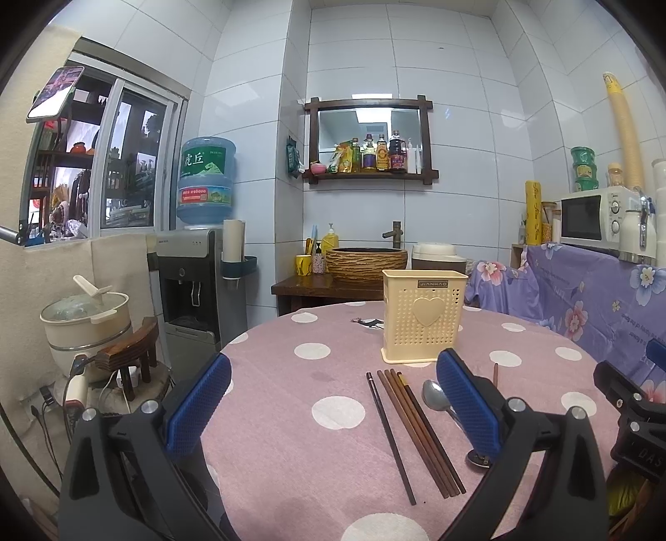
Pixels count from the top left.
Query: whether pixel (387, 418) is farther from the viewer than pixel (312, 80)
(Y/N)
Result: N
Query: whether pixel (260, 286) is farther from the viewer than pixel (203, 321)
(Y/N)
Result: Y
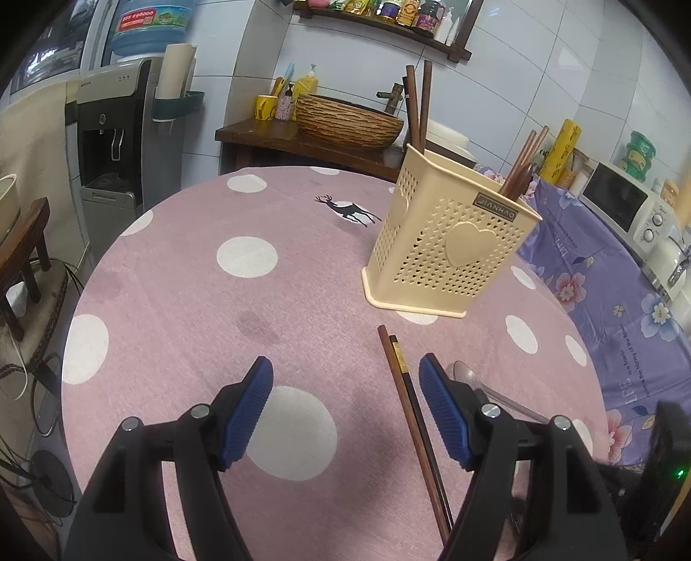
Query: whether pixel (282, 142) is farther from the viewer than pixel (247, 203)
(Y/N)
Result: Y
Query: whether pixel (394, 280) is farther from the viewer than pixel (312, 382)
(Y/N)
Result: Y
